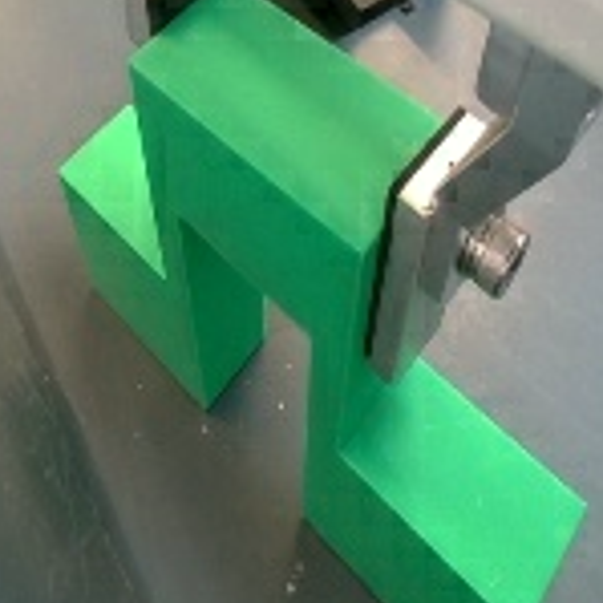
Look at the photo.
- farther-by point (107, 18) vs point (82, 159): 9.7 cm
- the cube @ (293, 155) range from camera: 12.5 cm
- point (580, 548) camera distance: 19.1 cm
